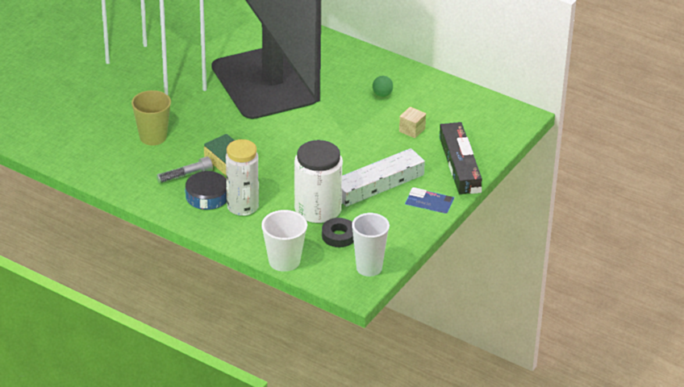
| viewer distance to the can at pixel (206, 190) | 386 cm |
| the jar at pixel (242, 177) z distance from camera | 379 cm |
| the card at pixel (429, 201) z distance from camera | 390 cm |
